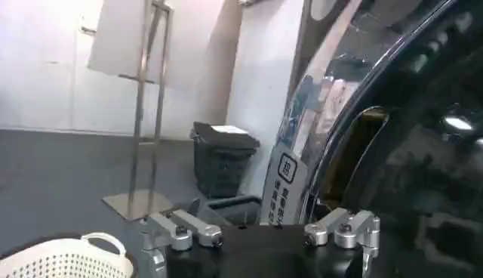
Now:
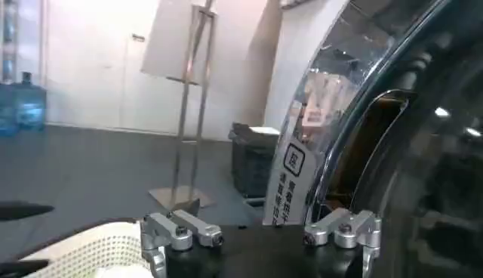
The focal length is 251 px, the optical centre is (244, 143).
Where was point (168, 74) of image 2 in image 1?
[120, 71]
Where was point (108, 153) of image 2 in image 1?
[54, 158]
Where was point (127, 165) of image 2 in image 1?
[78, 171]
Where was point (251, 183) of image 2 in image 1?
[215, 184]
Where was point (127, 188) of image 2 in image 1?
[77, 196]
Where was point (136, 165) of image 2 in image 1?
[88, 170]
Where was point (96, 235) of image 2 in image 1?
[34, 255]
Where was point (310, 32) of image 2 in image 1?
[269, 31]
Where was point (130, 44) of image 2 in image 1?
[79, 38]
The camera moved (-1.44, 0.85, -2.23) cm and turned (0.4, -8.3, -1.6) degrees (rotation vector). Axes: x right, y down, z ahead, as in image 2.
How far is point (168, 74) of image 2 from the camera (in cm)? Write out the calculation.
In image 1: (120, 71)
Lens distortion: small
Without the rotation = (120, 71) rotated by (-0.4, 8.3, 1.6) degrees = (165, 74)
Shift in x = 165 − 168 = -3 px, too small to triangulate
Depth by eye ≈ 131.3 cm
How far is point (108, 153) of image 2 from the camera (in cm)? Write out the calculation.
In image 1: (54, 158)
Lens distortion: small
Without the rotation = (54, 158) rotated by (-0.4, 8.3, 1.6) degrees = (105, 154)
Shift in x = 105 − 108 = -3 px, too small to triangulate
Depth by eye ≈ 202.8 cm
